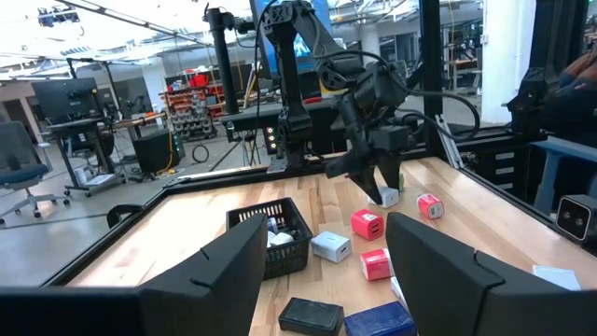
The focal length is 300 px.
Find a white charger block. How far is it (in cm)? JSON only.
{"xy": [332, 247], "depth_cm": 41.5}
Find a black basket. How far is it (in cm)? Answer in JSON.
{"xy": [286, 257], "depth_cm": 39.2}
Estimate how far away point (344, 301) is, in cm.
34.7
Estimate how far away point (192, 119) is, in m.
4.522
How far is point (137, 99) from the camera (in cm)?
437.7
